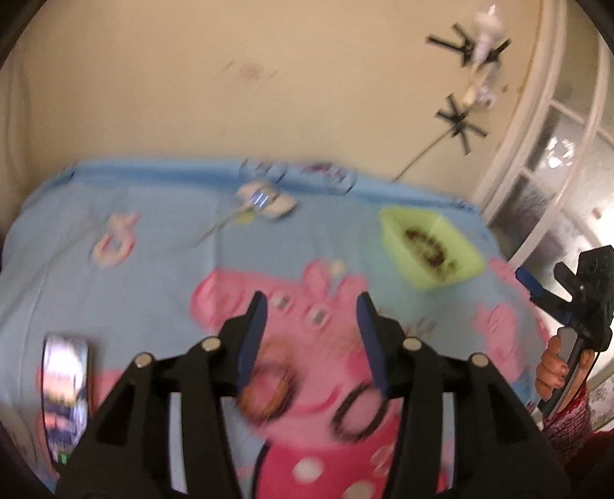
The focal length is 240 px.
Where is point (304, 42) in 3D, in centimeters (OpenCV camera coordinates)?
(-0.6, -34.4, 28.7)

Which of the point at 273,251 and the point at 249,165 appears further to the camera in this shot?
the point at 249,165

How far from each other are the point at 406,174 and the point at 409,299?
0.358 m

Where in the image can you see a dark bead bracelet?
[362, 416]

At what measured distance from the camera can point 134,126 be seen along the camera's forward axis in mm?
305

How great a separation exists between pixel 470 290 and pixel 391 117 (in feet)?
1.246

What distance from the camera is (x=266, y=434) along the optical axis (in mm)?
159

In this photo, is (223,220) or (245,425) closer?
(245,425)

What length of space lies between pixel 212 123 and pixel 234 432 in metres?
0.442

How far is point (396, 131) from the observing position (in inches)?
17.73

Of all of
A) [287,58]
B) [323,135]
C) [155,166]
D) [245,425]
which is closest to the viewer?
[245,425]

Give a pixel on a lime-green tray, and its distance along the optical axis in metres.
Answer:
(459, 252), 0.389 metres

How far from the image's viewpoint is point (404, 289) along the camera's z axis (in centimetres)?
32.8

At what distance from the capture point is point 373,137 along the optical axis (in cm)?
45.3

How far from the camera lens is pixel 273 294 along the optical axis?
272 millimetres

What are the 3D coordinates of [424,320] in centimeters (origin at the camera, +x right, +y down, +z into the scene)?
(16.3, 9.9, 29.3)

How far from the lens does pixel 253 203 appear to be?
37.4 centimetres

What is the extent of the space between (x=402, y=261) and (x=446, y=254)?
0.480ft

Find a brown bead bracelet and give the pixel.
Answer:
(269, 397)

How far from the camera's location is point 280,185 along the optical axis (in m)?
0.432

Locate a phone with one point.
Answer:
(64,385)
